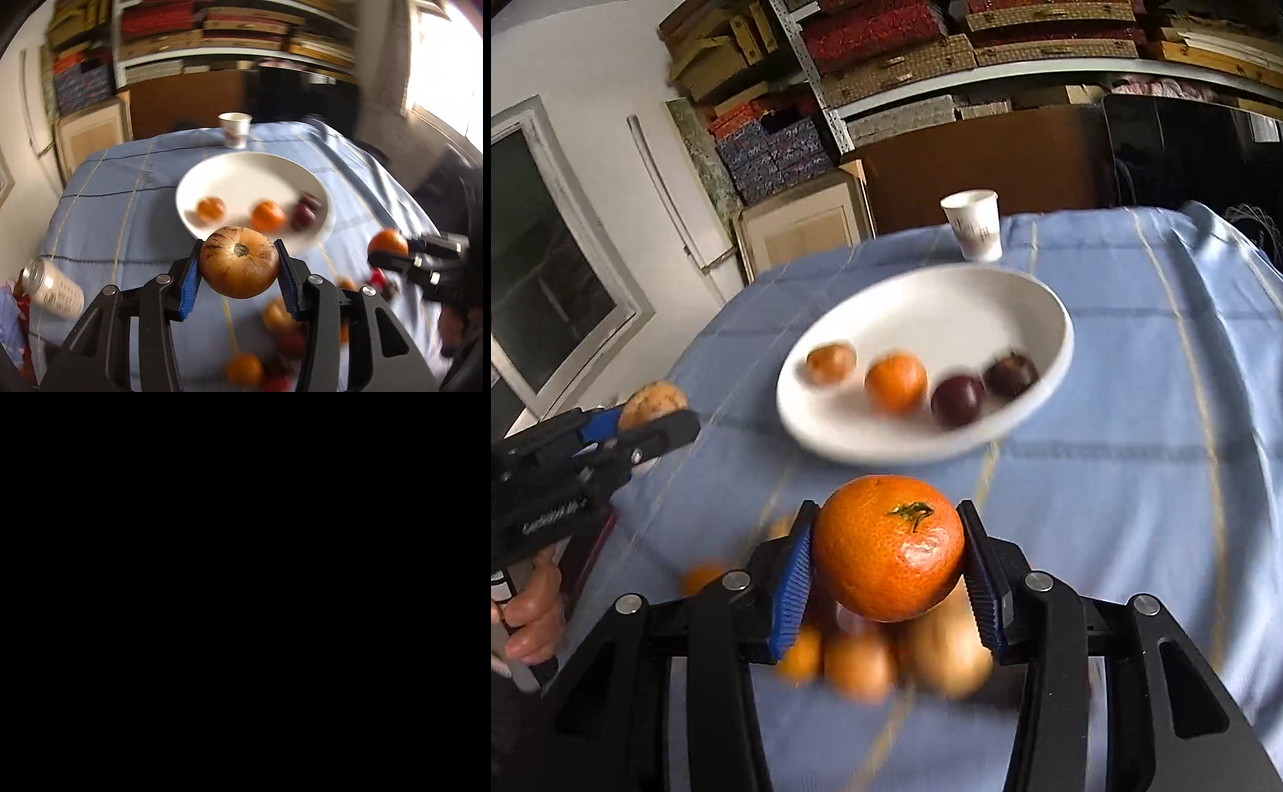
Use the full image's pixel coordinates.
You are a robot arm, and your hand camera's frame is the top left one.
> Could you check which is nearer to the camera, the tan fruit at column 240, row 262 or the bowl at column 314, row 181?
tan fruit
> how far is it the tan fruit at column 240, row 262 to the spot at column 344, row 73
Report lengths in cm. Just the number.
180.4
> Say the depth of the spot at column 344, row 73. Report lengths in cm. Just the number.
115.1
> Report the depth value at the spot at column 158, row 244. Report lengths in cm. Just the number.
25.4
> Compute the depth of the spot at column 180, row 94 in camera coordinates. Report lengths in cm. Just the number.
102.3
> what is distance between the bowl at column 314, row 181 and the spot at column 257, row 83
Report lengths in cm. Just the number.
100.0
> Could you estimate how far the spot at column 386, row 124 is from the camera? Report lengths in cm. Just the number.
109.0
